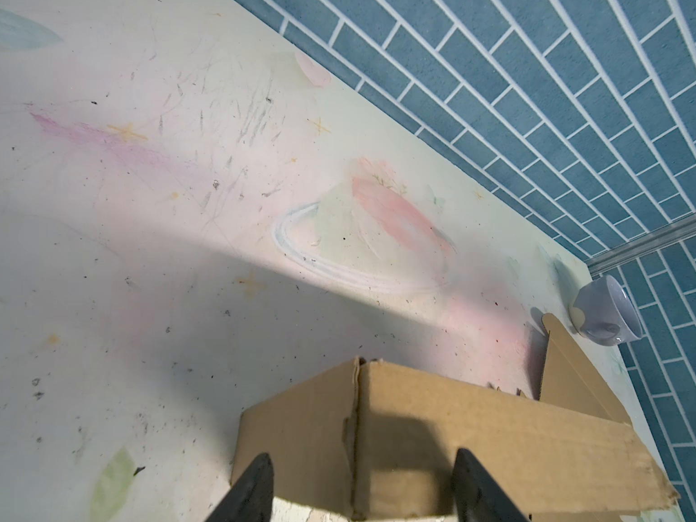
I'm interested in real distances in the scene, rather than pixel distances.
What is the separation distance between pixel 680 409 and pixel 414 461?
0.88 meters

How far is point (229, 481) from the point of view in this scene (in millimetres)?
177

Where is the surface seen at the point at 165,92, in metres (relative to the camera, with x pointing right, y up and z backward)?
(-0.157, 0.135, -0.283)

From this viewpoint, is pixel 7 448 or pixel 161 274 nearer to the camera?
pixel 7 448

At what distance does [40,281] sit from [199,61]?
0.24 metres

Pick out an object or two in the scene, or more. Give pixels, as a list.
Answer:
- box (455, 442)

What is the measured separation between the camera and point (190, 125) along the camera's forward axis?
0.919 ft

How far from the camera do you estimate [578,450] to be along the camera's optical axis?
0.425 feet

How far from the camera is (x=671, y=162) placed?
57.0cm

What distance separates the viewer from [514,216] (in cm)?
62.3

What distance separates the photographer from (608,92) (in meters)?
0.48

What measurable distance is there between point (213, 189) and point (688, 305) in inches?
37.72

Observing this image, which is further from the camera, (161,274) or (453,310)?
(453,310)

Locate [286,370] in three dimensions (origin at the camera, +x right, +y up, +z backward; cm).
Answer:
(-4.6, -7.8, -22.7)

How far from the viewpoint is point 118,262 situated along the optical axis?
0.661 ft

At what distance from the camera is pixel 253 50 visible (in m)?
0.38

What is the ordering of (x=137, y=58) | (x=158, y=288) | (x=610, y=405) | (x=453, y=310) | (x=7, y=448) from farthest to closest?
(x=610, y=405)
(x=453, y=310)
(x=137, y=58)
(x=158, y=288)
(x=7, y=448)

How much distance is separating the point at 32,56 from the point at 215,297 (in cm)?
20.1
